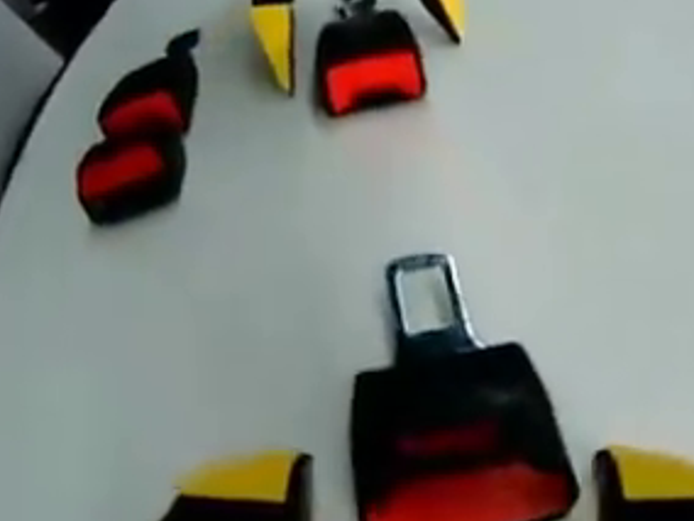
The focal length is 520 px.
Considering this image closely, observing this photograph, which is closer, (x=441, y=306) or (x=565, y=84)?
(x=441, y=306)

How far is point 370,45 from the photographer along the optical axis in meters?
0.220

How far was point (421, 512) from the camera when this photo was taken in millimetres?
99

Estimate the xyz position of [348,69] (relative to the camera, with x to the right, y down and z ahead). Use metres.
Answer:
(-0.001, -0.084, 0.219)

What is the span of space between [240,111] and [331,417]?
182mm

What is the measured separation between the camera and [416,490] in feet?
0.331

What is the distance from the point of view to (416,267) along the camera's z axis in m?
0.166

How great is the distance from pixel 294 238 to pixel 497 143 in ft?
0.306

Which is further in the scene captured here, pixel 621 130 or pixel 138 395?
pixel 621 130

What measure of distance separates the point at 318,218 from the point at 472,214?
60 mm

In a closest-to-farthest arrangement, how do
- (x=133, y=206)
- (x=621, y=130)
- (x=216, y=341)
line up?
(x=216, y=341) < (x=621, y=130) < (x=133, y=206)

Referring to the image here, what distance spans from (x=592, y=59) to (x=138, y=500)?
0.282 metres

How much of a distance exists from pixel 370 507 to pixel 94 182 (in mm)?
184

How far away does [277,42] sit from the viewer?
0.835ft

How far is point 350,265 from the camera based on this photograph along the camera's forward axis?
0.183 m

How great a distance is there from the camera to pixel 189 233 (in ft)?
0.703

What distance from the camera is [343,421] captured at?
0.482 feet

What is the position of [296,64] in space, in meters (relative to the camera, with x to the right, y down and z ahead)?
(-0.032, -0.114, 0.289)

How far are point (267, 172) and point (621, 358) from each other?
164 millimetres

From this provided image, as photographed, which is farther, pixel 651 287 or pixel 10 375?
pixel 10 375

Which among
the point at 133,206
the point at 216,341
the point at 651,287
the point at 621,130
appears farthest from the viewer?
the point at 133,206

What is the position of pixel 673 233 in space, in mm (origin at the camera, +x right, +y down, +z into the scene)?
(117, -8, 159)

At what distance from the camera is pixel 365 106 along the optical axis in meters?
0.234
